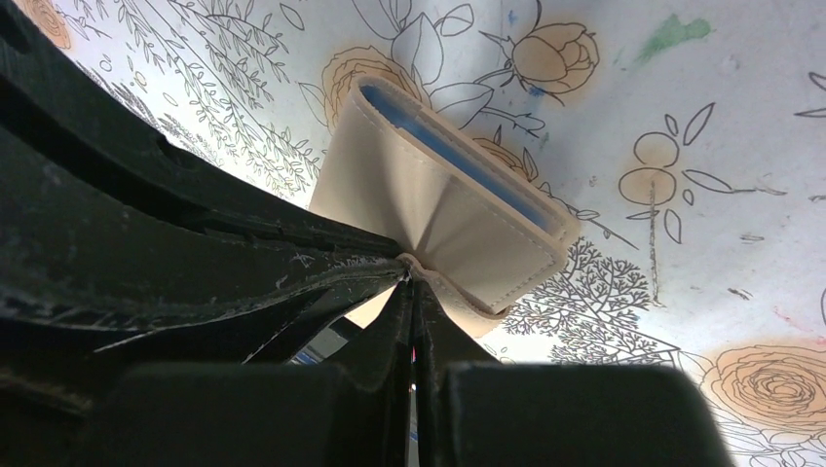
- How far does the card holder extend at its longest? [m] Reply in plain English.
- I make the card holder about 0.074 m.
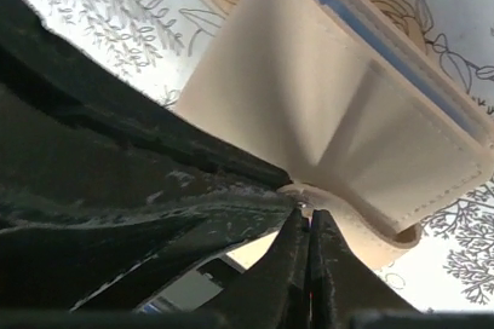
- How far does the tan card holder extend at its longest? [m] Reply in plain English.
- I make the tan card holder about 0.074 m.
